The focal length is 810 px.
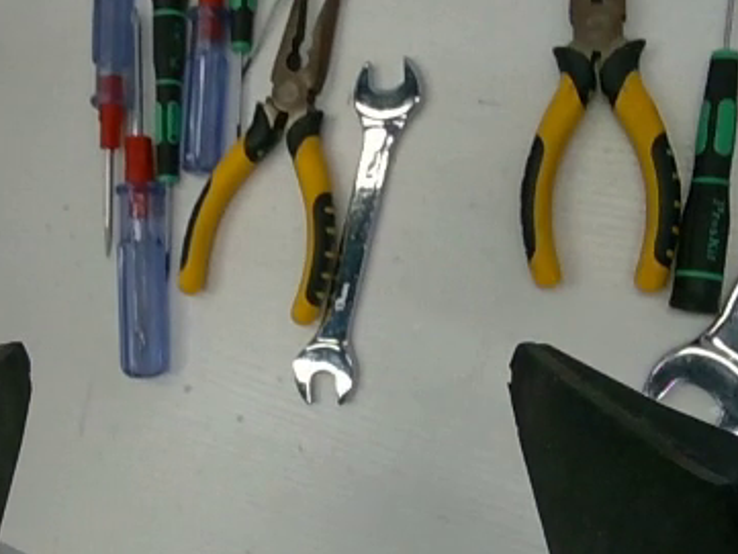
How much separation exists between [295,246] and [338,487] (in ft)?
0.359

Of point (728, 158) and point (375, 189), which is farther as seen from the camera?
point (375, 189)

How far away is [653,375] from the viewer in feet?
1.041

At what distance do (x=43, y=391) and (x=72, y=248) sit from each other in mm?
79

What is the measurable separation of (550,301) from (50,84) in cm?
29.0

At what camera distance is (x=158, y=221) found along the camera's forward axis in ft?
1.279

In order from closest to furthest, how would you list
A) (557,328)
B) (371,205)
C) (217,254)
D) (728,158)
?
(728,158)
(557,328)
(371,205)
(217,254)

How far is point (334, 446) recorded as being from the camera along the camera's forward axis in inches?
14.22

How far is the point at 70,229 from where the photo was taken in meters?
0.416

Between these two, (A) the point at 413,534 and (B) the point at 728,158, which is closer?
(B) the point at 728,158

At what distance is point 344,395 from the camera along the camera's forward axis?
35.8 cm

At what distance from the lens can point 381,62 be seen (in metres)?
0.361

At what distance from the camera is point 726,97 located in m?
0.306

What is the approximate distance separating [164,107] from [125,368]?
130mm

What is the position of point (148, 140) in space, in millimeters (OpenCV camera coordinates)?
(-110, -68, 389)

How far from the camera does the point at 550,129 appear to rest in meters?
0.323

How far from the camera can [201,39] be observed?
0.378m

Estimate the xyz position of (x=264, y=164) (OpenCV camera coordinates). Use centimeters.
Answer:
(-5.0, -5.4, 37.8)

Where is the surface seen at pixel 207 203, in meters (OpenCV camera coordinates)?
(-0.077, -0.035, 0.375)

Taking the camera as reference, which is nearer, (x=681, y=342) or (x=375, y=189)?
(x=681, y=342)

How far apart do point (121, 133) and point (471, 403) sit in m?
0.218

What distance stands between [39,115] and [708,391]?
35.3cm

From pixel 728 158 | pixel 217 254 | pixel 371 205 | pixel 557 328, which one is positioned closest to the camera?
pixel 728 158
